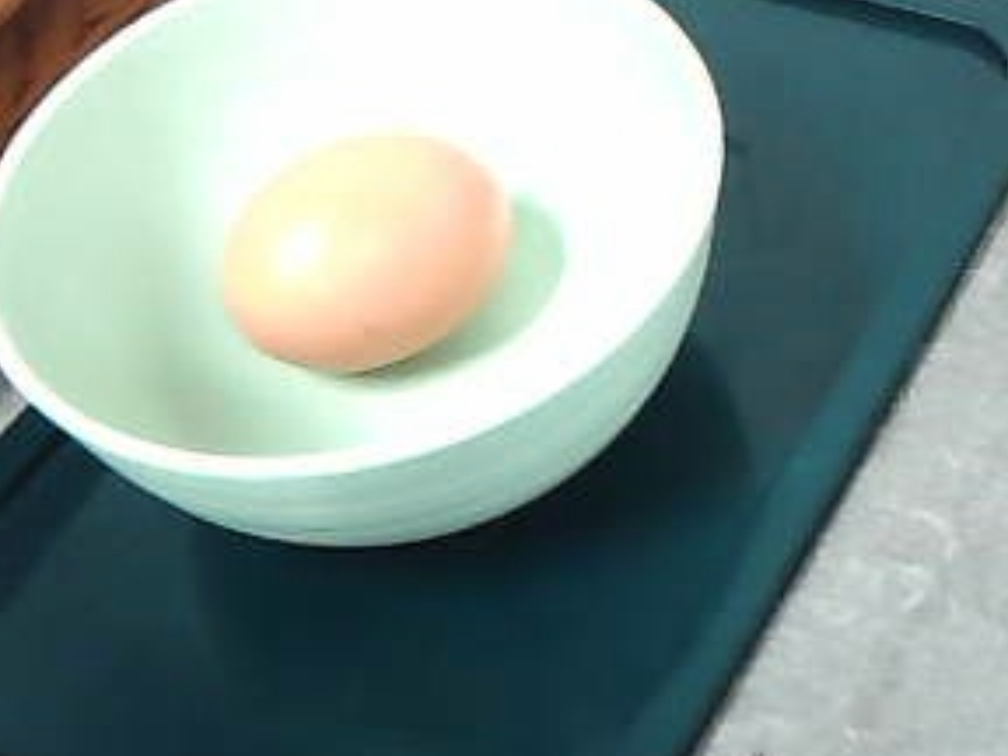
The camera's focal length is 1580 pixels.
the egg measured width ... 0.058m
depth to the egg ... 0.294m
